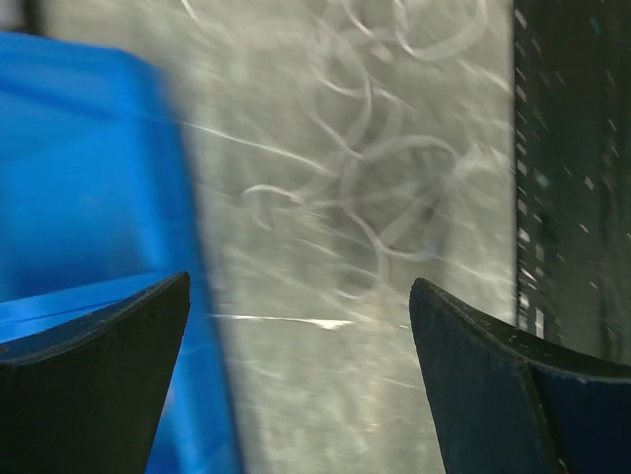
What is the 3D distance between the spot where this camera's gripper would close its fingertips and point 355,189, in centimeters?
11.8

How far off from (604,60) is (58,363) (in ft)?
0.88

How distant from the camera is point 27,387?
0.216ft

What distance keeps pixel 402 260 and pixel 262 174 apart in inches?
4.43

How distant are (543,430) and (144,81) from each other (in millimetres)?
275

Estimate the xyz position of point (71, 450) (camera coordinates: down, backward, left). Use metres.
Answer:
(0.044, -0.079, 0.050)

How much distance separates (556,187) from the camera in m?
0.21

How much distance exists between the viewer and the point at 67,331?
0.296ft

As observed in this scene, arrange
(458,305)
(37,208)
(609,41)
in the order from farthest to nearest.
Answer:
(37,208) → (609,41) → (458,305)

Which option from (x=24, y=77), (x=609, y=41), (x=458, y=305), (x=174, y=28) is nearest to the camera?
(x=458, y=305)

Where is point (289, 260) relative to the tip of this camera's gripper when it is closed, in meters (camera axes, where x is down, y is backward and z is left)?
(-0.003, -0.119, 0.011)

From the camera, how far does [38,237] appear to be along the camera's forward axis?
34.4cm

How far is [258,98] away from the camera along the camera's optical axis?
0.27 metres

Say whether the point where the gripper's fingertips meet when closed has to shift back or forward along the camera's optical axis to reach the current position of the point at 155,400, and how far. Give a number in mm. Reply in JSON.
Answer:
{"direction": "back", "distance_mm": 30}

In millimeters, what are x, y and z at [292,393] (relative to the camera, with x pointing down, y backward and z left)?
(109, -274, 15)

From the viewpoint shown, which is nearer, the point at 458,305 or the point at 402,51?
the point at 458,305

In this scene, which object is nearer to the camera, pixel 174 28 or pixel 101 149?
pixel 174 28

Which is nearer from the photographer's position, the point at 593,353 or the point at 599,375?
the point at 599,375

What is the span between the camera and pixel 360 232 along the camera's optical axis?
0.25m

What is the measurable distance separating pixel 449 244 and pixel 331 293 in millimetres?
82

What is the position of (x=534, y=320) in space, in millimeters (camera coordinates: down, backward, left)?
(46, -220, -127)

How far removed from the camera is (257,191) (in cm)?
27.3

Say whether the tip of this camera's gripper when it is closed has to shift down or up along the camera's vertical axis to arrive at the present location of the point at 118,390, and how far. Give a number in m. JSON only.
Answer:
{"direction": "down", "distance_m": 0.020}

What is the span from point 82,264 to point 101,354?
0.28 meters

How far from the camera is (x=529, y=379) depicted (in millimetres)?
67

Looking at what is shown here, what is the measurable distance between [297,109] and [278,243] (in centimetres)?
9.2

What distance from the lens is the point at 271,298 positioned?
27.5 centimetres
